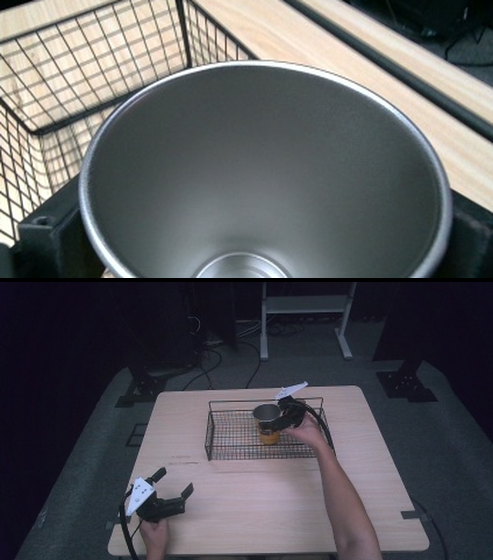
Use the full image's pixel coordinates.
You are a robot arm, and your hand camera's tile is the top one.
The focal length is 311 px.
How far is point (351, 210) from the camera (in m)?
0.09
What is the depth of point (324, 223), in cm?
10.1
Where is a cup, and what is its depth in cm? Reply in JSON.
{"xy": [265, 197], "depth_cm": 11.2}
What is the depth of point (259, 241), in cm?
12.2
